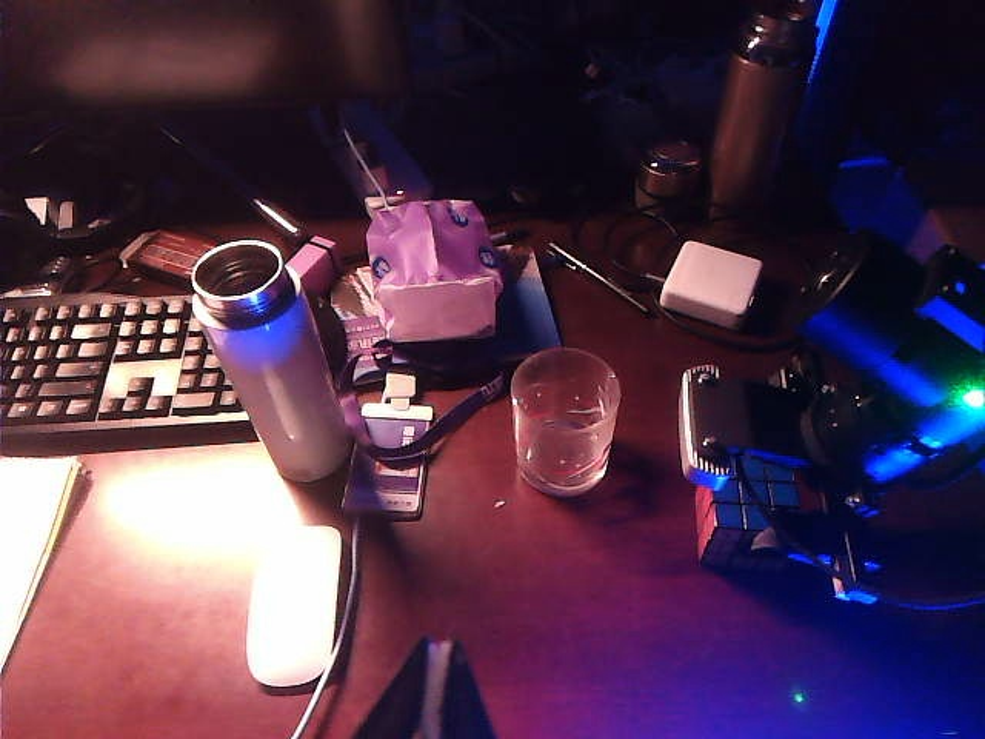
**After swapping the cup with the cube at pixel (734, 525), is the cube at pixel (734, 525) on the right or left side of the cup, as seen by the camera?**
left

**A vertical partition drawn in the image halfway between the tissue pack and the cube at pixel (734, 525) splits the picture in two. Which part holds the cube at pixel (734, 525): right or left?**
right

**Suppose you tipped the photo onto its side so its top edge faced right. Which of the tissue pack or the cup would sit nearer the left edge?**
the cup

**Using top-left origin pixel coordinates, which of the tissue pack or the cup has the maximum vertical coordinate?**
the cup

